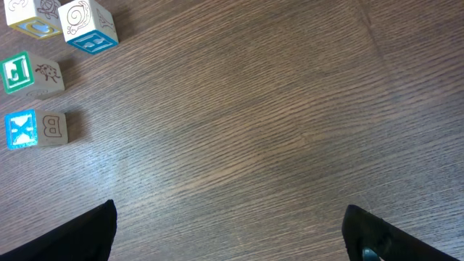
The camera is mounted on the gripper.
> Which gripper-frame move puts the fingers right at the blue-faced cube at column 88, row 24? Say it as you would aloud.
left by twelve centimetres, then up by seven centimetres, then forward by thirteen centimetres
